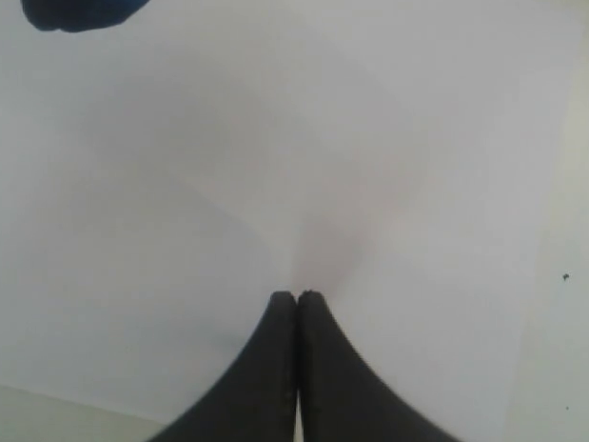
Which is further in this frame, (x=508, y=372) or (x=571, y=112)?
(x=571, y=112)

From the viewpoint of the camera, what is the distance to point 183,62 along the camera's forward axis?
0.418 ft

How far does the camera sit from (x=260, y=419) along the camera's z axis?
0.219ft

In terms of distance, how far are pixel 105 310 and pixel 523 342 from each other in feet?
0.45

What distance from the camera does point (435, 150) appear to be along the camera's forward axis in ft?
0.53

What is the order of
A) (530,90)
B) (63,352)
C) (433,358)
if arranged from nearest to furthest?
(63,352) < (433,358) < (530,90)

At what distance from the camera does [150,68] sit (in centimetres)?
12.4

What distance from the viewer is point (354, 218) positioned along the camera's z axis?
14.5 centimetres

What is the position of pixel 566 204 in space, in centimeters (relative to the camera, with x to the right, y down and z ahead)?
(10.4, -0.7, 18.3)

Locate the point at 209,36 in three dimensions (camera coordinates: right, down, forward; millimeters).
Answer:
(-24, -52, 131)

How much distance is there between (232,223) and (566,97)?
5.79 inches

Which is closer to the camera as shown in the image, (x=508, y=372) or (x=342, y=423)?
(x=342, y=423)

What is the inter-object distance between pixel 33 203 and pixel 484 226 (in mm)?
139

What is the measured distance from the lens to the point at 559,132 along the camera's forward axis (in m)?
0.18

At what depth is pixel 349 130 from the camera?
147 mm

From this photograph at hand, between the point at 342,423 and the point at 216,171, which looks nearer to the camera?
the point at 342,423

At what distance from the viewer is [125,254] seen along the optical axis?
4.64 inches

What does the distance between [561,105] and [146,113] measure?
0.16 m

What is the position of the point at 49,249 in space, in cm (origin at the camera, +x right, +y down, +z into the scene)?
(-5.8, 0.7, 11.1)

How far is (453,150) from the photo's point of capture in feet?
0.54

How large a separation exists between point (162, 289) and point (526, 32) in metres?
0.17

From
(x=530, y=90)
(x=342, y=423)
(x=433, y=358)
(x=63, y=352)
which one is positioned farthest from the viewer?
(x=530, y=90)

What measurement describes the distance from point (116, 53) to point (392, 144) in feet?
0.28
